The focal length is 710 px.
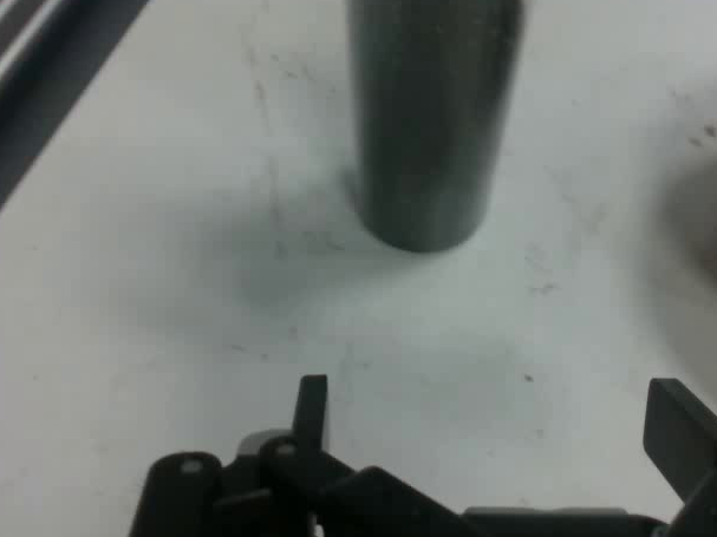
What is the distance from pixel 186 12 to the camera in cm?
42.4

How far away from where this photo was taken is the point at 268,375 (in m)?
0.310

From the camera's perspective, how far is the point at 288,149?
372 millimetres

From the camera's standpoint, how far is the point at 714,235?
33.9 cm

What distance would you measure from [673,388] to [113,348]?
0.780 ft

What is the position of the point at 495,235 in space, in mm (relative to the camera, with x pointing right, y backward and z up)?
(66, -342, 16)

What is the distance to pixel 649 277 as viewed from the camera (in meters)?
0.328

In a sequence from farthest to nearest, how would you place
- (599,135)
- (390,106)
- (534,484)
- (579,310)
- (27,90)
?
1. (27,90)
2. (599,135)
3. (579,310)
4. (534,484)
5. (390,106)

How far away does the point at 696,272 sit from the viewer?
0.329 meters

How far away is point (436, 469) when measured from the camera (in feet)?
0.945

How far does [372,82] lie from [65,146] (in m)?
0.200

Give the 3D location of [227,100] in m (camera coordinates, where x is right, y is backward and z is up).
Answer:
(-0.071, -0.390, 0.091)

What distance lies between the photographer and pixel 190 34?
16.32 inches

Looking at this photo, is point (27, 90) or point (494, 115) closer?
point (494, 115)

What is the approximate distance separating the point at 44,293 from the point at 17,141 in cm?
26.3

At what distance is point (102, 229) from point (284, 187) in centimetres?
9.0

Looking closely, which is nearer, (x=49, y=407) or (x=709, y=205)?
(x=49, y=407)

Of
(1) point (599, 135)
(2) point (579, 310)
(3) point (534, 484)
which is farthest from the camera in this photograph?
(1) point (599, 135)

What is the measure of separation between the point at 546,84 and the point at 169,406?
256 millimetres

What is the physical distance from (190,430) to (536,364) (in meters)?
0.149

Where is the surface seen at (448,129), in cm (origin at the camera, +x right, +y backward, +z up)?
(3.3, -26.4, 5.2)

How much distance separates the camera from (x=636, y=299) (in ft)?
1.061

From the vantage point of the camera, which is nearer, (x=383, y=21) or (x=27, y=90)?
(x=383, y=21)
